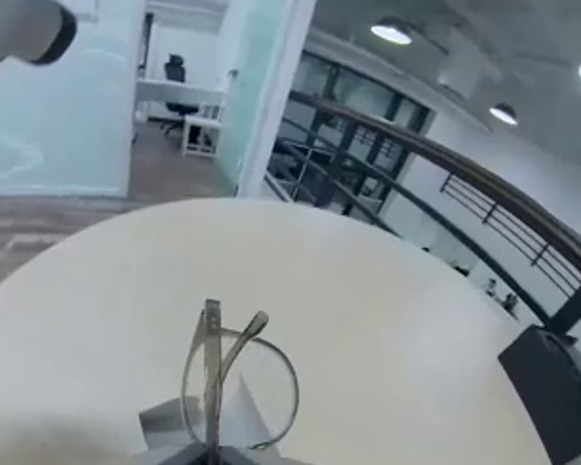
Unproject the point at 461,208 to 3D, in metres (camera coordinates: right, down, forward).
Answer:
(3.040, -0.524, 5.117)

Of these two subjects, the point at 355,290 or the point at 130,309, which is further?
the point at 355,290

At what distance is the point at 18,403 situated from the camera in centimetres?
12.6

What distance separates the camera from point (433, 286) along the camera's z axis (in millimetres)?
520

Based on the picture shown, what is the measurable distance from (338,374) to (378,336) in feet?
0.315

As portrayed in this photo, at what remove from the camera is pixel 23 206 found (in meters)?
1.471

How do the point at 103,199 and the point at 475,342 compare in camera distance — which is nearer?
the point at 475,342

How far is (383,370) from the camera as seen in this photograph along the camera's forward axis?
289mm

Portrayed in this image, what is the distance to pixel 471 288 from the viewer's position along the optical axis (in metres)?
0.586

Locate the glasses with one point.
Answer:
[237,374]

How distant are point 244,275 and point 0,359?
0.283 m

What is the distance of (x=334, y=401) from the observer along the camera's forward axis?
0.233 metres

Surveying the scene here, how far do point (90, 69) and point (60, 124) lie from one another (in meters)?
0.403

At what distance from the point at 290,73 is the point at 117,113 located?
1.096 m

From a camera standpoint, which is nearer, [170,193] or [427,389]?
[427,389]

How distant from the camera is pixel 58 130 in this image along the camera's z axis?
4.951 feet

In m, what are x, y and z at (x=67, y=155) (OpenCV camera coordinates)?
(-1.436, -0.610, 1.609)

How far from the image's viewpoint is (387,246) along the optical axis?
0.603 meters
